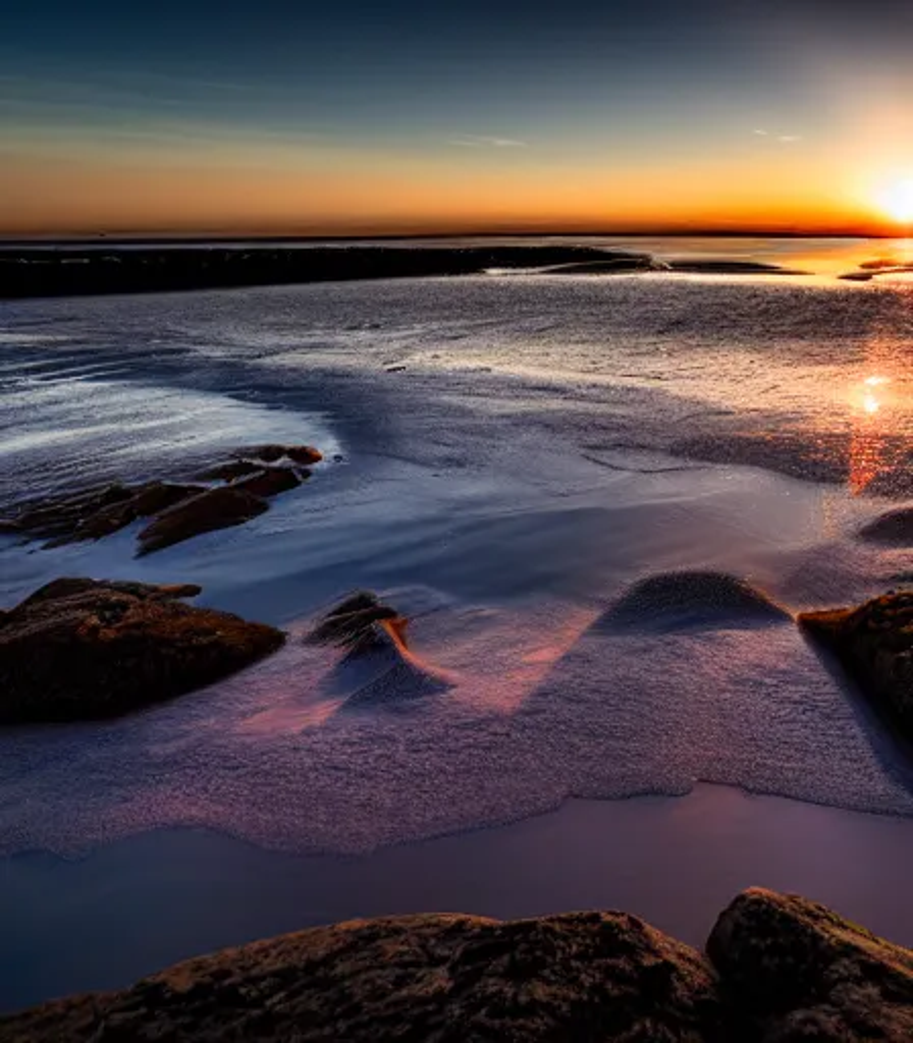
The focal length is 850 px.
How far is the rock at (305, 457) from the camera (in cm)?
766.8
